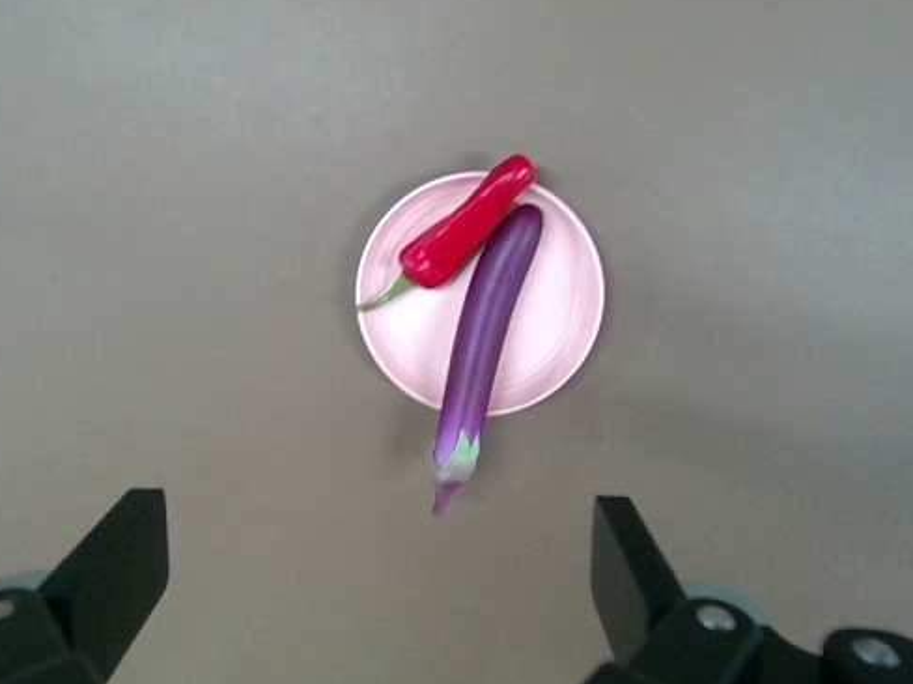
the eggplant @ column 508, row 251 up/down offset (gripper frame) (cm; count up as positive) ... 3.7
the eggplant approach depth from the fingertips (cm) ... 39.8
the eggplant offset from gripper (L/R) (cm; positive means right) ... 7.3
